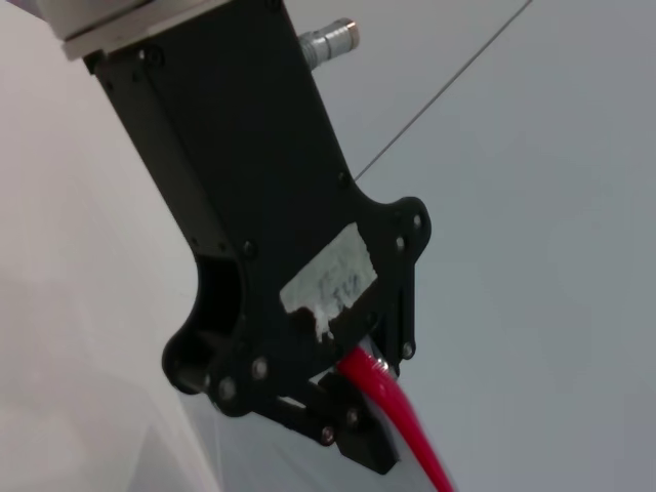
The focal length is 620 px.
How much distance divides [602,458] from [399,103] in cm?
32.9

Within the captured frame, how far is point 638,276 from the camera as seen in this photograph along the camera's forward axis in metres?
0.370

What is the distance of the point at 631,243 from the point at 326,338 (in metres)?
0.284

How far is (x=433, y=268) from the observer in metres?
0.468

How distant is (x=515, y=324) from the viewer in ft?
1.341

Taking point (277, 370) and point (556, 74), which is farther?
point (556, 74)

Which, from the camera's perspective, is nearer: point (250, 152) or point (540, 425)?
point (250, 152)

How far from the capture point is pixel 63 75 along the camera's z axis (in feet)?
1.701

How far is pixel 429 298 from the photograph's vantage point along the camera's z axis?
46.0 cm

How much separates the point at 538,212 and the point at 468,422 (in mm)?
150

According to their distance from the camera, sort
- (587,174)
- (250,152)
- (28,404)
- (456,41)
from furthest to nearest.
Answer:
(456,41)
(587,174)
(28,404)
(250,152)

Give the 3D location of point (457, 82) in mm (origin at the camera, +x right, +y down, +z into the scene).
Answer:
(101, -136, 512)

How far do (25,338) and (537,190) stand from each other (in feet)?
1.112

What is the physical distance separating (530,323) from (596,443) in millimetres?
80

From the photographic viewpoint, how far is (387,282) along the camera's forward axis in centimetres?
17.8

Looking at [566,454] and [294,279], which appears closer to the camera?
[294,279]

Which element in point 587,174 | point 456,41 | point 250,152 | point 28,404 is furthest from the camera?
point 456,41

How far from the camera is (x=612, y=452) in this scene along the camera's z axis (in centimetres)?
35.3

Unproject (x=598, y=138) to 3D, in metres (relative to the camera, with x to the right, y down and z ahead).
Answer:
(0.176, -0.073, 0.419)

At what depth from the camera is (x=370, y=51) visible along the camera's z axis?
0.592 metres

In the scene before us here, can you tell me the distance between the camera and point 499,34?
19.72 inches

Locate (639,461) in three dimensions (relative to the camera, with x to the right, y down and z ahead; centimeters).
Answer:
(16.7, 11.8, 34.4)
